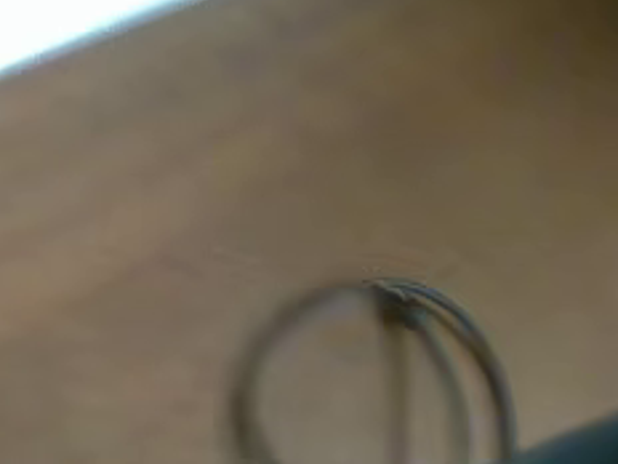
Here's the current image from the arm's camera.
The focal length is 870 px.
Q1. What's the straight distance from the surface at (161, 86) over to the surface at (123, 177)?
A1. 81 mm.

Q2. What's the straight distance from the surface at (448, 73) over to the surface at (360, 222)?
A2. 177 mm.

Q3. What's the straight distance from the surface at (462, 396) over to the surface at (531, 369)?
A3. 54 mm.

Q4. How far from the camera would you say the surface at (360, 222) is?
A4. 538 mm.

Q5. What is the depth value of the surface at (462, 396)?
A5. 486 mm.

